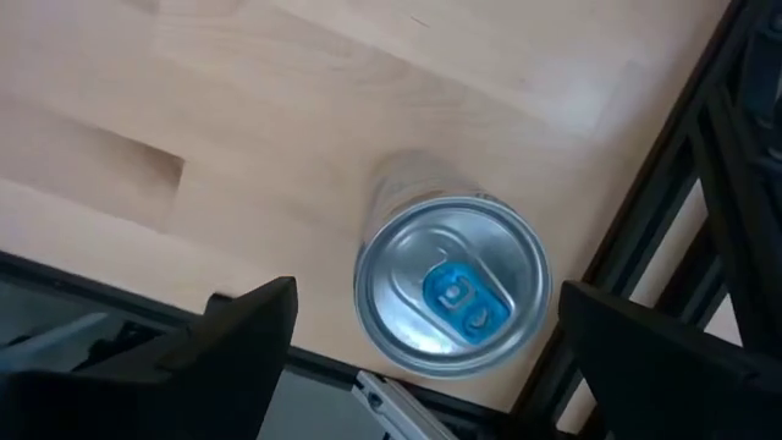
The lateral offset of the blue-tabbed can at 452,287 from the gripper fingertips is 0.5 cm to the right.
